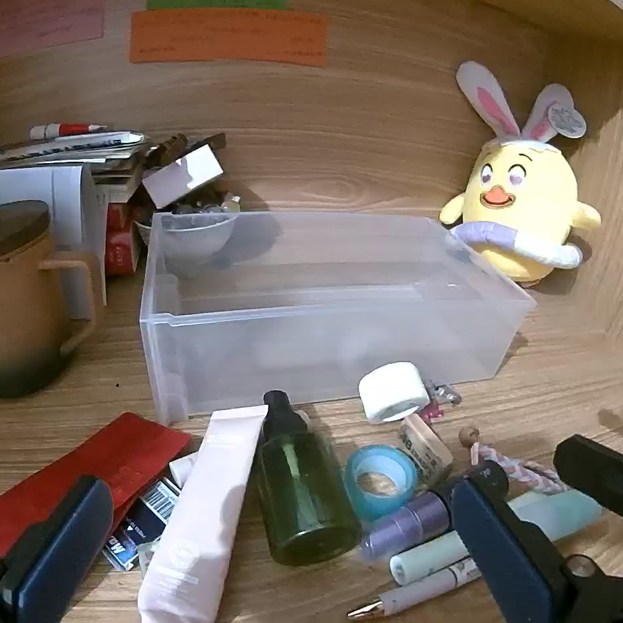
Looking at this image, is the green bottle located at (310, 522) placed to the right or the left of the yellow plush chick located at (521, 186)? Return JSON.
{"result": "left"}

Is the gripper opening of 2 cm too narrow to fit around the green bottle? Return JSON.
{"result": true}

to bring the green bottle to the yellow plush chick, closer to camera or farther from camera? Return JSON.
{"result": "farther"}

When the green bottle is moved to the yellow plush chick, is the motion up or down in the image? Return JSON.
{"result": "up"}

